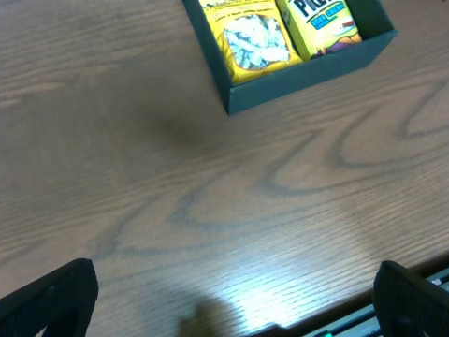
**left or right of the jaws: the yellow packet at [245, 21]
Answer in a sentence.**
With respect to the fingers, the yellow packet at [245, 21] is located on the right.

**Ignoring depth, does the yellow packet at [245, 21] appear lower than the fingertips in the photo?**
No.

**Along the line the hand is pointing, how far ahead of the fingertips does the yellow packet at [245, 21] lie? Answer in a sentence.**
Measured along the approach axis, the fingertips are short of the yellow packet at [245, 21] by 34.5 cm.

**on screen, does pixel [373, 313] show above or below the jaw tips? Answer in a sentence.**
In the photo, pixel [373, 313] is below the jaw tips.

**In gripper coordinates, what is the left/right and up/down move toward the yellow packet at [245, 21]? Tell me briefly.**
It's 1.6 cm right and 7.1 cm up.

